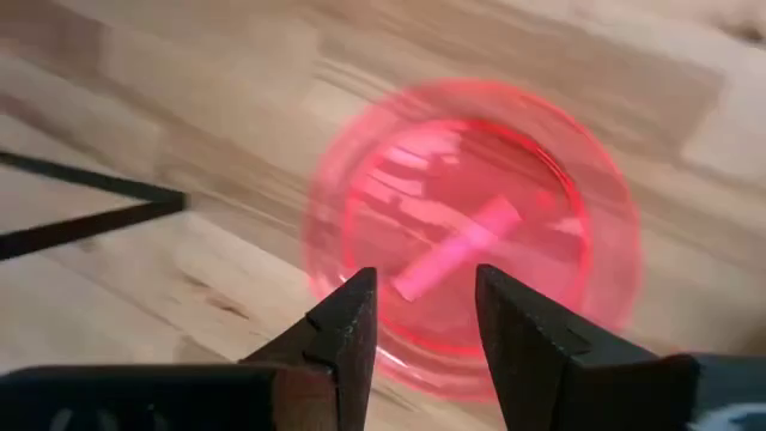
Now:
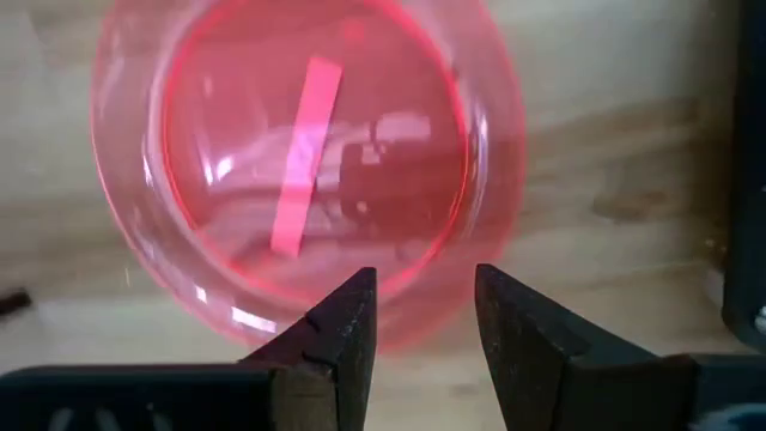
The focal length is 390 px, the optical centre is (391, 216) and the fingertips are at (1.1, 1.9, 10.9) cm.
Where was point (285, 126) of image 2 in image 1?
[461, 217]
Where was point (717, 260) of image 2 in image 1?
out of view
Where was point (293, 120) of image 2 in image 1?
[471, 215]
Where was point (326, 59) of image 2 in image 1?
[509, 201]
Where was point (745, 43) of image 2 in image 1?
out of view
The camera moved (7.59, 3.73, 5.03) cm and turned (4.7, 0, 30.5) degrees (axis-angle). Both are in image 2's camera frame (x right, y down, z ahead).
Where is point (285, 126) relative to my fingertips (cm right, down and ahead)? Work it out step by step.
Match in image 1: (461, 217)
Lens distortion: small
Without the rotation = (461, 217) rotated by (-4.7, 0, -30.5) degrees = (460, 212)
Shift in x = 460 − 285 = 175 px
Pixels from centre = 460 − 391 = 69 px
Depth = (focal length × move right − pixels from centre × move ahead) ÷ shift = (390 × 7.59 − 69 × 5.03) ÷ 175 = (2960.1 − 347.07) ÷ 175 = 2613.03 ÷ 175 = 14.9 cm
Right of the camera = (x − centre x) × depth ÷ focal length = (285 − 391) × 14.9 ÷ 390 = -4.0 cm
Down from the camera = (y − centre y) × depth ÷ focal length = (126 − 216) × 14.9 ÷ 390 = -3.4 cm
Offset = (right, down, depth) − fingertips = (-4.0, -3.4, 14.9) − (1.1, 1.9, 10.9) = (-5.1, -5.3, 4.0) cm
Between the fingers? no
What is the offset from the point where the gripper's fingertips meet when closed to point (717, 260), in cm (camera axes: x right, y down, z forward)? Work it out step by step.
Match in image 1: out of view, so can't triangulate
Estimated depth ≈ 13.4 cm
Right of the camera ≈ 11.4 cm
Down from the camera ≈ 1.5 cm
Offset = (right, down, depth) − fingertips = (11.4, 1.5, 13.4) − (1.1, 1.9, 10.9) = (10.3, -0.4, 2.5) cm
Between the fingers? no
